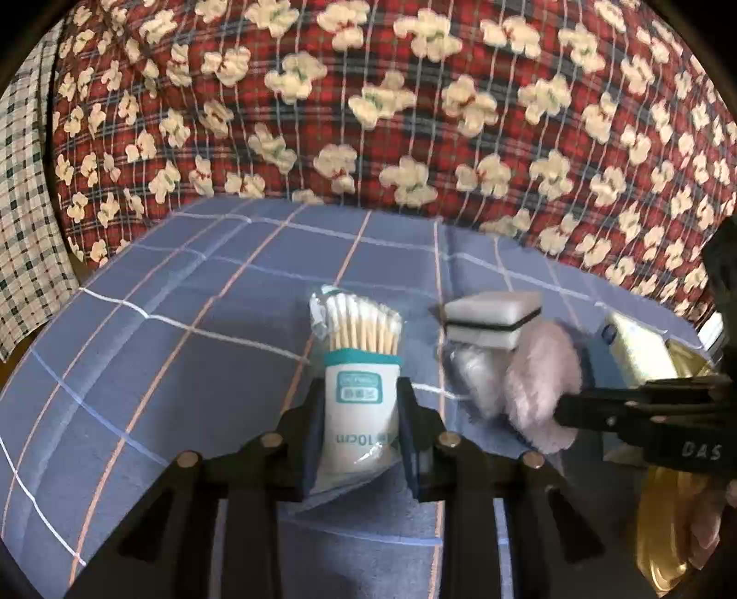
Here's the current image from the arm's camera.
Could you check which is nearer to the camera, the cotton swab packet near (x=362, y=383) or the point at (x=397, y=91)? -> cotton swab packet near (x=362, y=383)
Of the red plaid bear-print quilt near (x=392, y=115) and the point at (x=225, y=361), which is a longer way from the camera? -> red plaid bear-print quilt near (x=392, y=115)
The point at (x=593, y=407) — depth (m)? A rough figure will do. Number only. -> 0.10
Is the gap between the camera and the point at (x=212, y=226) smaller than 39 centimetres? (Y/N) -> Y.
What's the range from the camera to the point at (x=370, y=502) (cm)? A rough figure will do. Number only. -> 11
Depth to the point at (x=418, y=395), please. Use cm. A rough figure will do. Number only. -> 16
